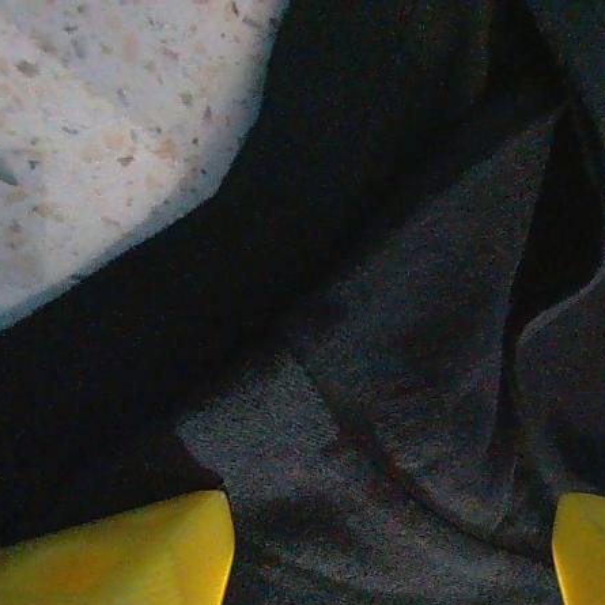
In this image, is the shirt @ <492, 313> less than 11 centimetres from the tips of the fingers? yes
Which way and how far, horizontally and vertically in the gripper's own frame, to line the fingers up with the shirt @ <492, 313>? 2.1 centimetres right; 2.4 centimetres up
